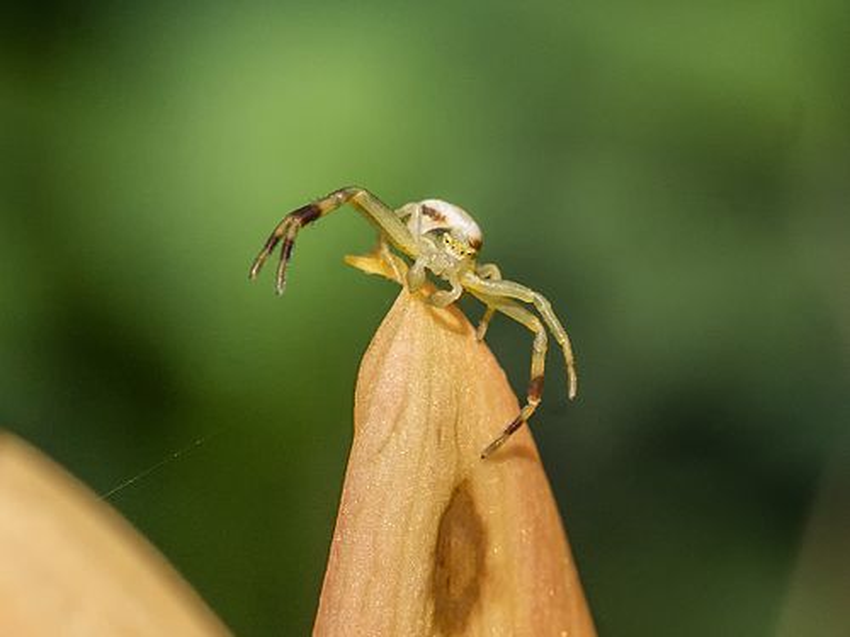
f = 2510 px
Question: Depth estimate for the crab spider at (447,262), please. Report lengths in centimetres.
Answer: 9.8 cm.

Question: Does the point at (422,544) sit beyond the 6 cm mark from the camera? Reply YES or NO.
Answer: YES.

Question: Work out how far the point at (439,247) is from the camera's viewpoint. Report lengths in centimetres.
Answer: 9.9 cm.

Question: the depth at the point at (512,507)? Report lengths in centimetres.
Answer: 9.5 cm.

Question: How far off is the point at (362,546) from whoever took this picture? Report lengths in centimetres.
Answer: 9.2 cm.

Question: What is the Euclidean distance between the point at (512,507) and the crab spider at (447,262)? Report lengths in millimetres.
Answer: 10 mm.

